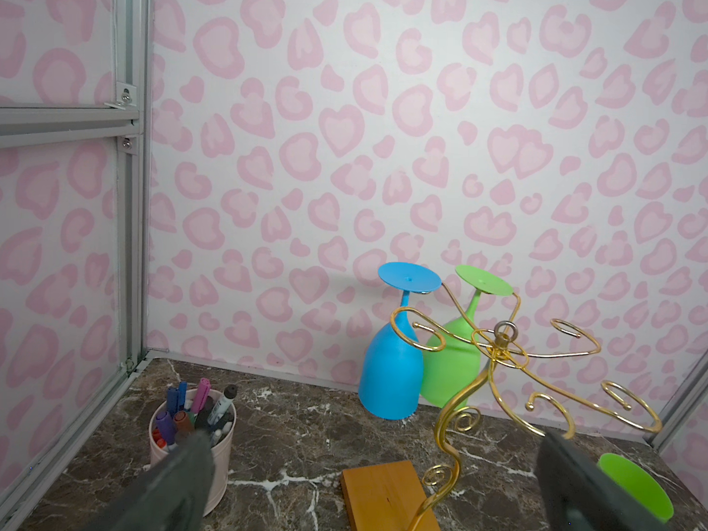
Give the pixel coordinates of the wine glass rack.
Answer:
[493, 365]

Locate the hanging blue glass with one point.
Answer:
(392, 370)

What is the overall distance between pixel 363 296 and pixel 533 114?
421 millimetres

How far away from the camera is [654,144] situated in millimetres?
544

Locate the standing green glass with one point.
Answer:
(633, 482)

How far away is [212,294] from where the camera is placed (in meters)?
0.635

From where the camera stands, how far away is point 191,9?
46.8 centimetres

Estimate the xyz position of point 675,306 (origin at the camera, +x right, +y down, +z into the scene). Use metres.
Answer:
(0.677, 0.080, 0.654)

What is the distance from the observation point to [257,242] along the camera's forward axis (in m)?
0.598

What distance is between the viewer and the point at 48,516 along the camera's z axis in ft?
1.312

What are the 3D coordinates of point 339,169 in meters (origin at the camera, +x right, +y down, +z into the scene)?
(-0.023, -0.151, 0.556)

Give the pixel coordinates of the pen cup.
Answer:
(219,455)

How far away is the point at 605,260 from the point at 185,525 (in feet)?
2.498

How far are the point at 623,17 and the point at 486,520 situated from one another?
29.91 inches

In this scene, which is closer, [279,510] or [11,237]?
[11,237]

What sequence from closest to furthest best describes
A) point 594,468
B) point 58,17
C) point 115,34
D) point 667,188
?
point 594,468
point 58,17
point 115,34
point 667,188

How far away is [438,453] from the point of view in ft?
1.947

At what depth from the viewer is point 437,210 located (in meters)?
0.585

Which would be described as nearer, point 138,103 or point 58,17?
point 58,17

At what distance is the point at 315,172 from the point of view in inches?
21.91

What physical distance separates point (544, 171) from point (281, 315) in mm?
543
